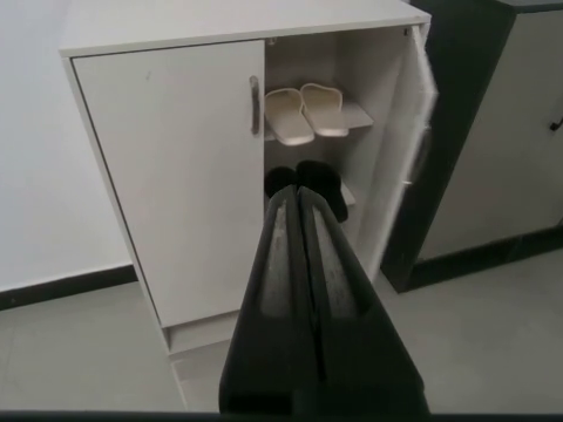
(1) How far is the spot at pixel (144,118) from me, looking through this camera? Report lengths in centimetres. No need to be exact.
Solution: roughly 46 cm
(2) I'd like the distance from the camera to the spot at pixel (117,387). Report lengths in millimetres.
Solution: roughly 798 mm
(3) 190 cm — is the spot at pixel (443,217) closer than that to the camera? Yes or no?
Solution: yes
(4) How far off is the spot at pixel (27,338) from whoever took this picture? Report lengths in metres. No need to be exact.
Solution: roughly 0.86 m
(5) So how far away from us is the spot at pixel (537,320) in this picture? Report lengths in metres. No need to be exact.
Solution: roughly 0.99 m
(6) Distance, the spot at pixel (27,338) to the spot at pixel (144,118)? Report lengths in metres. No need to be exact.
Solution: roughly 0.72 m
